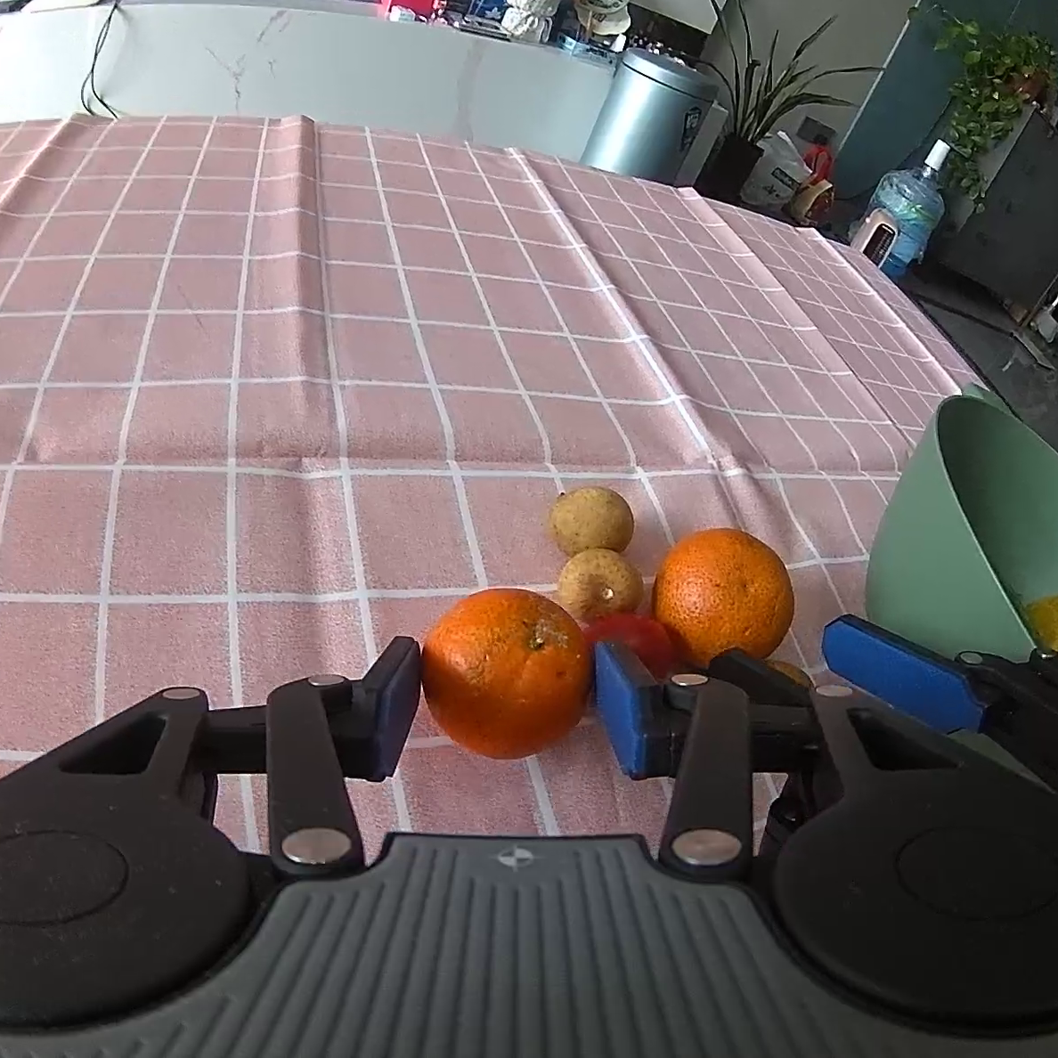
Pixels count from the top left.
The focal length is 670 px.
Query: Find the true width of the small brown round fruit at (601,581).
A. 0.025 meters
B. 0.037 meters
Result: A
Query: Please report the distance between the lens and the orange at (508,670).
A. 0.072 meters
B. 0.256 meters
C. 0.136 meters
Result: C
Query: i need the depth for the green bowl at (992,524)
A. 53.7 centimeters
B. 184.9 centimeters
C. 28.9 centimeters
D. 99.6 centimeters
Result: C
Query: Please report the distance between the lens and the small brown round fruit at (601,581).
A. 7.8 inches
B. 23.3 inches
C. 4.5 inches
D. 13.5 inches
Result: A
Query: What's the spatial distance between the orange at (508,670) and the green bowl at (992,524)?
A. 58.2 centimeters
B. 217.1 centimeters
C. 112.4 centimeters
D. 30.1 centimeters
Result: D
